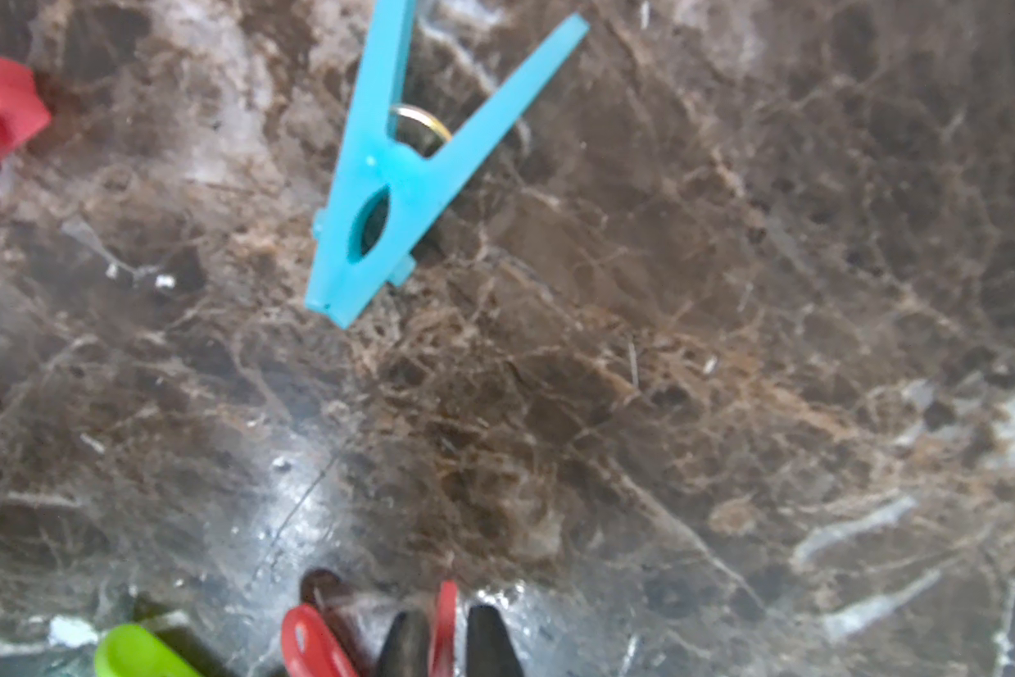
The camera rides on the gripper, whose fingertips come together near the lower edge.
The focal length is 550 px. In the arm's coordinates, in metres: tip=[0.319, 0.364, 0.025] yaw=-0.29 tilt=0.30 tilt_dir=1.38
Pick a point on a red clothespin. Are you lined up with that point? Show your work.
Red clothespin: pixel (324, 668)
Where the gripper would land: (448, 615)
Gap right in the picture ≈ -0.023 m
Gap up in the picture ≈ -0.010 m
Picture right, in the arm's axes = (cos(yaw), sin(yaw)) = (cos(-0.29), sin(-0.29)) = (0.958, -0.286)
Picture up, in the arm's axes = (-sin(yaw), cos(yaw)) = (0.286, 0.958)
Move = gap right · picture right + gap up · picture up = -0.023 · (0.958, -0.286) + (-0.010) · (0.286, 0.958) = (-0.025, -0.003) m
Target = tip + move = (0.319, 0.364) + (-0.025, -0.003) = (0.294, 0.361) m
Distance to move = √((-0.025)² + (-0.003)²) = 0.025 m
Lined up (within 0.02 m)? 0.025 ≥ 0.02, so no
